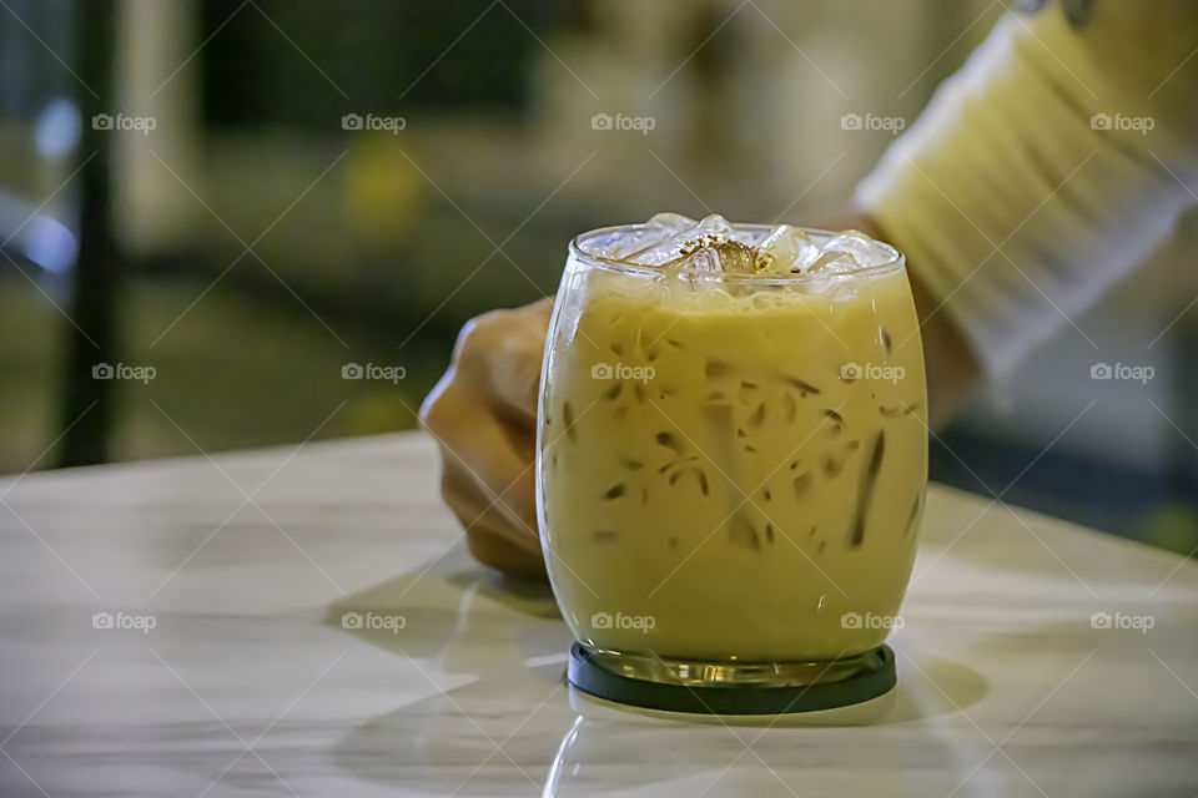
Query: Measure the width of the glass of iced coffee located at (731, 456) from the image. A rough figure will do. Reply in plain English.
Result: About 3 inches.
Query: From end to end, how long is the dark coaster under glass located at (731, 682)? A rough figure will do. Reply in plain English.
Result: I make the dark coaster under glass located at (731, 682) about 3 inches.
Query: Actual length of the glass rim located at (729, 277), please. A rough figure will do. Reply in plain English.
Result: Around 3 inches long.
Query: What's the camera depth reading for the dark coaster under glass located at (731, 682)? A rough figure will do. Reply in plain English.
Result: About 19 inches.
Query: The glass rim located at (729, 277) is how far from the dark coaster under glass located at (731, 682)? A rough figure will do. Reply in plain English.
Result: approx 3 inches
